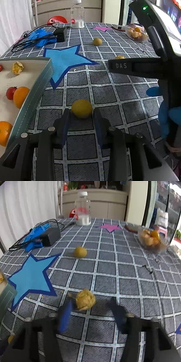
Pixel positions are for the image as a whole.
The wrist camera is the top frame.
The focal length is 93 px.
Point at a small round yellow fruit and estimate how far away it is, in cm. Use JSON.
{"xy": [81, 108], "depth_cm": 11.0}
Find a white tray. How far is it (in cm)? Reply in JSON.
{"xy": [34, 83], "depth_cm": 12.0}
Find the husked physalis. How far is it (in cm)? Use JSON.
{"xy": [17, 67], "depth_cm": 16.8}
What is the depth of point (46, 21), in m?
1.111
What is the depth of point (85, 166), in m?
0.081
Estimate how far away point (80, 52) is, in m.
0.228
